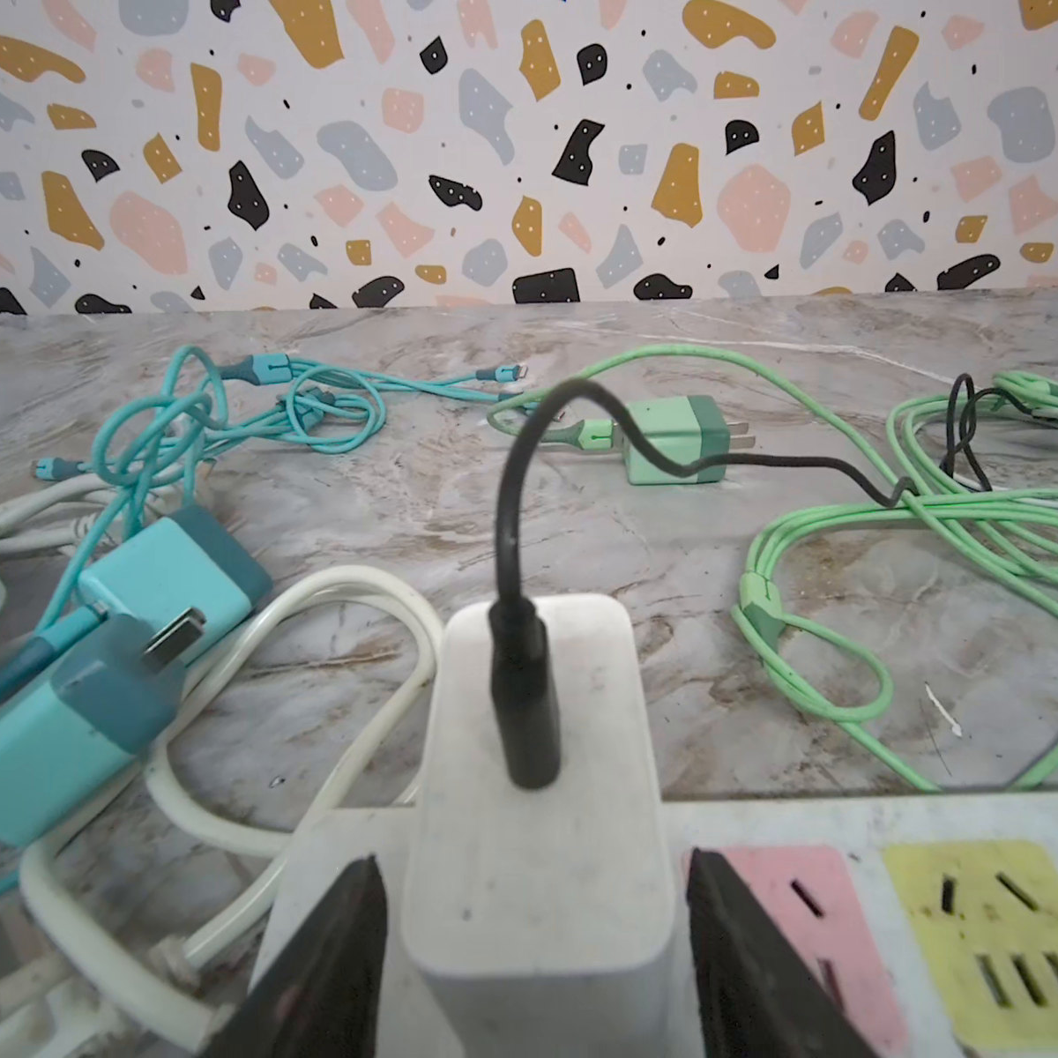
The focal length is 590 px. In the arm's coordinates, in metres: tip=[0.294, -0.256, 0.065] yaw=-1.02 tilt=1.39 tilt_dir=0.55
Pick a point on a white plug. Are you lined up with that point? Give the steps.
White plug: at (574, 826)
Going straight down, the gripper lands at: (541, 884)
Error right in the picture: about 0.003 m
Error up in the picture: about -0.008 m, ignoring height (the point only appears above the landing spot because of the viewpoint)
Picture right, in the arm's axes = (cos(yaw), sin(yaw)) = (cos(-1.02), sin(-1.02)) = (0.523, -0.852)
Picture up, in the arm's axes = (-sin(yaw), cos(yaw)) = (0.852, 0.523)
Move = error right * picture right + error up * picture up = 0.003 * (0.523, -0.852) + (-0.008) * (0.852, 0.523) = (-0.005, -0.007) m
Goal = tip + move = (0.294, -0.256) + (-0.005, -0.007) = (0.289, -0.263) m
Length of the move = sqrt((-0.005)^2 + (-0.007)^2) = 0.009 m
Lined up (within 0.02 m)? 0.009 < 0.02, so yes
